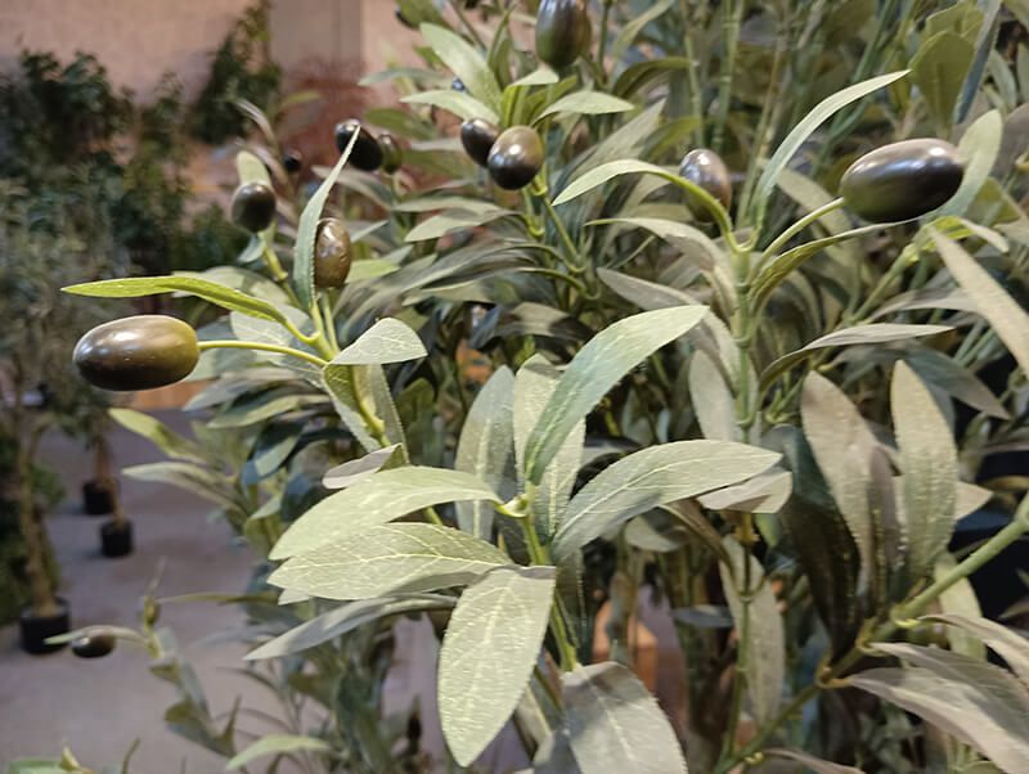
What's the camera's distance to the olive located at (902,180)? Round it. Don't use digits.
Thirty centimetres.

How far into the scene is the silvery green leaf located at (389,561), counting from the camera? Round it. Don't use digits.
Thirty centimetres.

dist the black olive located at (136,352) to the olive stem located at (261,349)? Round it. Don't use digits.
Three centimetres.

Tell me the distance from the viewpoint to the black olive located at (136,352). Round it. Don't use digits.
Twenty-nine centimetres.

Compute the norm of the vector from the olive located at (902,180) to the silvery green leaf located at (389,561). Round it. Don't use digits.
Fourteen centimetres.

